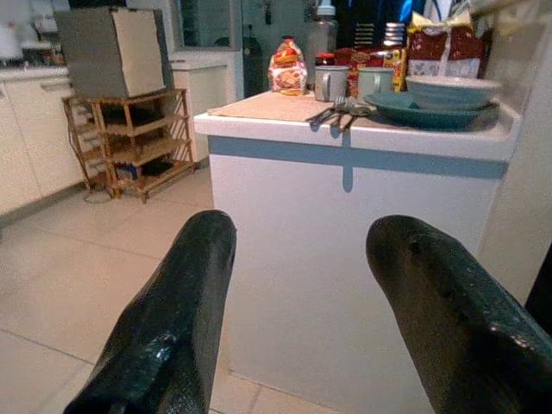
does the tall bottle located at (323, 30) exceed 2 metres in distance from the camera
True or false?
False.

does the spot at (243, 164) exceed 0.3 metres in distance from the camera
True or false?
True.

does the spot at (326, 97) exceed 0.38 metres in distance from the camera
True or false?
True.

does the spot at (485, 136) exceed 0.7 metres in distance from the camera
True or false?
False.

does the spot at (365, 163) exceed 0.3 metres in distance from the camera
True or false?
True.

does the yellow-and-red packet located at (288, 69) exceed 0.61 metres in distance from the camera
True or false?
True.

